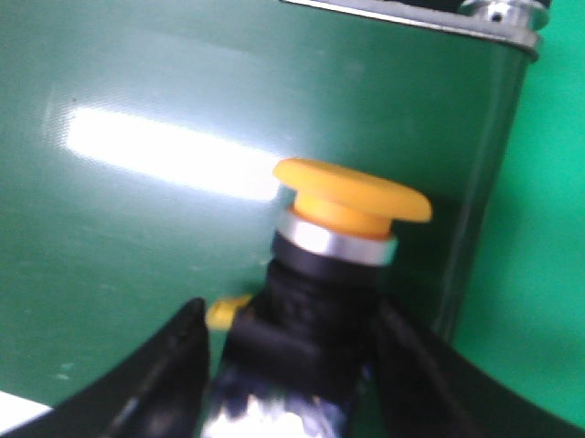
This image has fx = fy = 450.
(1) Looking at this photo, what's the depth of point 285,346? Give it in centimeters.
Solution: 9.8 centimeters.
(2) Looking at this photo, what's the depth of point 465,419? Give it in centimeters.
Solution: 6.5 centimeters.
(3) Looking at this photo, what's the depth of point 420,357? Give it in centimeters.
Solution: 8.4 centimeters.
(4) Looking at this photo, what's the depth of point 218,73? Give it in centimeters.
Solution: 14.9 centimeters.
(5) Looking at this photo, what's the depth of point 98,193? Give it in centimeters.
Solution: 15.4 centimeters.
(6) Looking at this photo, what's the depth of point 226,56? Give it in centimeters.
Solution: 14.9 centimeters.
